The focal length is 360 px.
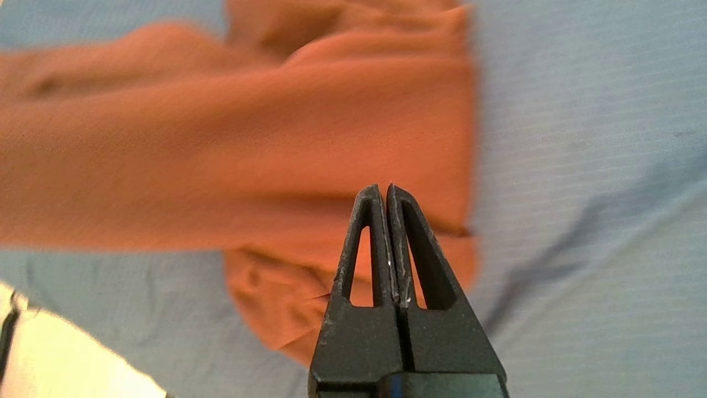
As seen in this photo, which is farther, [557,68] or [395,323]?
[557,68]

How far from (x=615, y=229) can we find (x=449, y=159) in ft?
0.37

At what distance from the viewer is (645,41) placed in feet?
0.72

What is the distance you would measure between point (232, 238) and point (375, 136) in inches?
4.31

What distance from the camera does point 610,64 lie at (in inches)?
8.79

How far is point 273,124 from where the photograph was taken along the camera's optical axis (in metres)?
0.21

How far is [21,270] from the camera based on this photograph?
35.7cm

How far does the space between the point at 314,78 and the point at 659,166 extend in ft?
0.71

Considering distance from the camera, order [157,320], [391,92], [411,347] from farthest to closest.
[157,320] → [391,92] → [411,347]

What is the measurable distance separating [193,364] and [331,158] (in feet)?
0.70

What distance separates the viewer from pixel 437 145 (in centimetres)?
21.1

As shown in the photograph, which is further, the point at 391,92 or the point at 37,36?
the point at 37,36

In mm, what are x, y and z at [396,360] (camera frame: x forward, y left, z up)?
(72, -9, -33)

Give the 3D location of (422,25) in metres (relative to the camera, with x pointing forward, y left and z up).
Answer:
(0.243, -0.047, 0.121)

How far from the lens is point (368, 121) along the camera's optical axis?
0.680 ft

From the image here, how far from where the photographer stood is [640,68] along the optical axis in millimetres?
218

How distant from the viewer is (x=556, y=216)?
226 millimetres

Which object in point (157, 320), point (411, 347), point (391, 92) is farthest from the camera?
point (157, 320)

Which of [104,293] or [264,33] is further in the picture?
[104,293]

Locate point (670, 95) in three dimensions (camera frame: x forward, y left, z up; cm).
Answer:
(21.3, -19.4, 6.5)

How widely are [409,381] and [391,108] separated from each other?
0.17 meters

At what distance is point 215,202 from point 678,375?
300 mm

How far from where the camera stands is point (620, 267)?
216mm
